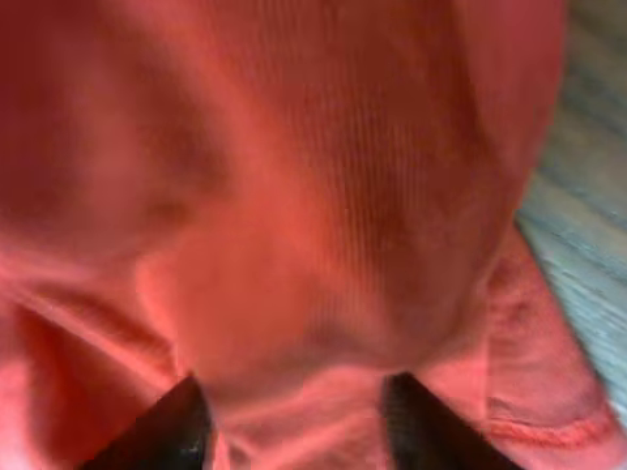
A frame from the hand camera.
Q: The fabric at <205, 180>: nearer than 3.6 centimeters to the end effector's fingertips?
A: no
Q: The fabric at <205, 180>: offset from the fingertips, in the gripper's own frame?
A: left by 1.9 centimeters, up by 4.5 centimeters, forward by 1.1 centimeters
